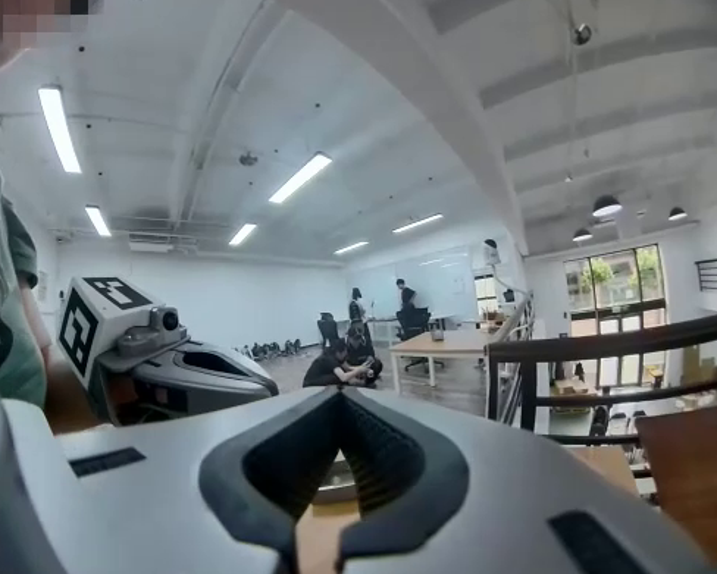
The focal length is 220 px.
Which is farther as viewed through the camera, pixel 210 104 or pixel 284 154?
pixel 284 154

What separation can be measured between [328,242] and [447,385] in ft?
17.510

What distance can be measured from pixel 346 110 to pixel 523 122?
2.714 m

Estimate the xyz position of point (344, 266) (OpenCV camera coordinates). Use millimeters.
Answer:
(-431, -641, 6823)

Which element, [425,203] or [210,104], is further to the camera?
[425,203]

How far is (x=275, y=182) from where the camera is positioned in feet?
12.093

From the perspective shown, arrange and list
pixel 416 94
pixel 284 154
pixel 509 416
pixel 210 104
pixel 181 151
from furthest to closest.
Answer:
pixel 284 154 > pixel 181 151 > pixel 210 104 > pixel 509 416 > pixel 416 94

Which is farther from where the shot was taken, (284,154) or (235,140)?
(284,154)

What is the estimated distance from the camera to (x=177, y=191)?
9.152 feet

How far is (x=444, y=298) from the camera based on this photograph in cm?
515.1

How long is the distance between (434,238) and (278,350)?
5.007m

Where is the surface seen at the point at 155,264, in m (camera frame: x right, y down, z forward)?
(-4.525, -0.466, 3.802)

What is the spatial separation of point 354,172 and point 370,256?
2.863m

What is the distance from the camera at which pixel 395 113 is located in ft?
7.989

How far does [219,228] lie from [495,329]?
5.740 m

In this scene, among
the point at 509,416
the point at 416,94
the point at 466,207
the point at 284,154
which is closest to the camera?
the point at 416,94

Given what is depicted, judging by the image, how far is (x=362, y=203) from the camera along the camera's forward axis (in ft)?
16.846

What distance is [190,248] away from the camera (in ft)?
13.328

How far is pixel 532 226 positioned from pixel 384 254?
15.318 feet

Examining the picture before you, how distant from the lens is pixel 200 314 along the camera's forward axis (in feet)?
14.516

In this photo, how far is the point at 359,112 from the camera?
235.8cm

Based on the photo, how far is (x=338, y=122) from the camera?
8.202 feet

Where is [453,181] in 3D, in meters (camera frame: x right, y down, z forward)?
(2.163, -2.370, 4.520)
